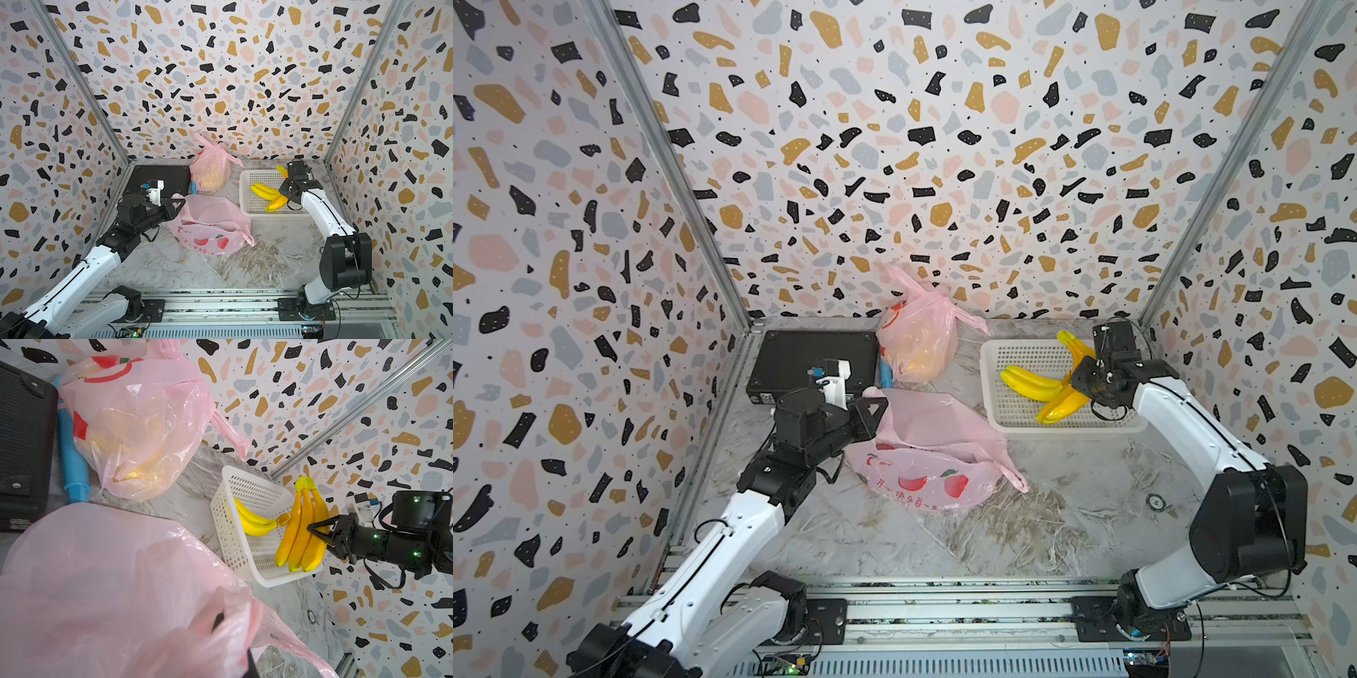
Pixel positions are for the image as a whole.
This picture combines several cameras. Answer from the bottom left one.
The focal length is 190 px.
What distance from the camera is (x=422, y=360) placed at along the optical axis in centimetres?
59.6

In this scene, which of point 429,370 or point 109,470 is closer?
point 109,470

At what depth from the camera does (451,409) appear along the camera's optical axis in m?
0.567

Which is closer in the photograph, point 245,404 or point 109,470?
point 109,470

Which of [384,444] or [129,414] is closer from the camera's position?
[129,414]

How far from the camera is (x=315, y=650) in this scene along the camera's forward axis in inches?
20.37

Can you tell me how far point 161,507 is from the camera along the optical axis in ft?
1.281

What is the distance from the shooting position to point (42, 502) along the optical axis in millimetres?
214

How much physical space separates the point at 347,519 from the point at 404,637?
1.695 ft

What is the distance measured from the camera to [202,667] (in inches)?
2.47

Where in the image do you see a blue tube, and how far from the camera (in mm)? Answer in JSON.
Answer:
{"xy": [72, 456], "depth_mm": 282}

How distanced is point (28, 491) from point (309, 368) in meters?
0.650

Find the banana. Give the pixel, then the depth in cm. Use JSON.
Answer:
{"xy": [302, 529], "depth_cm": 44.5}

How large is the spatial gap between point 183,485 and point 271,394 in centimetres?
37.0

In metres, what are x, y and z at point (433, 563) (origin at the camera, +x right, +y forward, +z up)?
(0.326, 0.290, -0.081)

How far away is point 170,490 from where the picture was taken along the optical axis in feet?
1.397

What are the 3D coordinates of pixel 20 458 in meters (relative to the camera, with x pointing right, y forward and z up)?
(-0.228, 0.216, 0.052)

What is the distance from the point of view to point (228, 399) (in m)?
0.547

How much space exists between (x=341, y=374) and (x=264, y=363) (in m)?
0.266
